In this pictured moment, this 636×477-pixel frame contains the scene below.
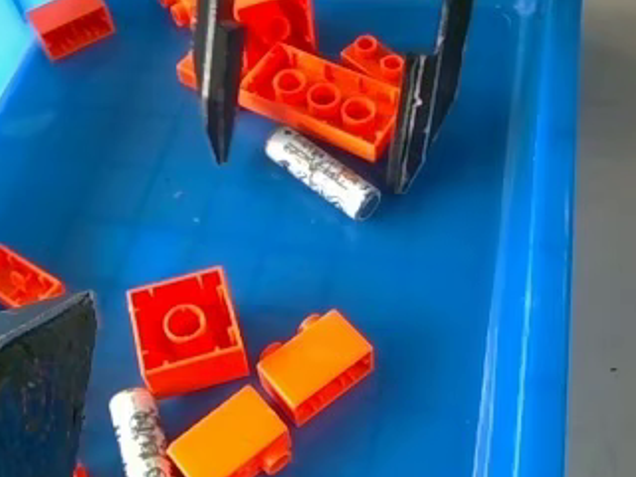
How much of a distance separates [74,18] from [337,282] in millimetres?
158

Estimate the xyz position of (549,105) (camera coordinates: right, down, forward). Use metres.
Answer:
(0.064, -0.037, 0.219)

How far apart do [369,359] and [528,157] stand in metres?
0.074

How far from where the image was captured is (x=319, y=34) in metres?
0.316

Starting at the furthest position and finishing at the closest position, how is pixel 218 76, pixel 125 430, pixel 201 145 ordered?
pixel 201 145
pixel 218 76
pixel 125 430

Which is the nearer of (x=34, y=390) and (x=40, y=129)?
(x=34, y=390)

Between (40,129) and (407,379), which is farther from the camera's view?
(40,129)

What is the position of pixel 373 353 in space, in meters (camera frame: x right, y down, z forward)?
(0.016, 0.033, 0.224)

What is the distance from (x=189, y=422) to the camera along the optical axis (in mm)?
225

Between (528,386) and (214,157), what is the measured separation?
142mm

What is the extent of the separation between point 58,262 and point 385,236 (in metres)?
0.110

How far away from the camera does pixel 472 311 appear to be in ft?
0.792

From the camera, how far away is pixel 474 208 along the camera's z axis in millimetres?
264

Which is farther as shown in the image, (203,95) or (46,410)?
(203,95)

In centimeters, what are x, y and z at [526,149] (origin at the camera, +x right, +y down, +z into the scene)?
(6.2, -2.7, 23.8)

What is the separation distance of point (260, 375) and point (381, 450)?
0.132ft

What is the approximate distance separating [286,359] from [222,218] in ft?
0.223

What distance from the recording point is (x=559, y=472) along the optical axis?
162mm

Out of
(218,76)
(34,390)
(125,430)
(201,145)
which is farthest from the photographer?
(201,145)

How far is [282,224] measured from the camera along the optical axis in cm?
26.6

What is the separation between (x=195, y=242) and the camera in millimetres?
265

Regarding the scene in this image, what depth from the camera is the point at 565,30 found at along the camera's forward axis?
237mm

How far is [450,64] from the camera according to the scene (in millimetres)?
244
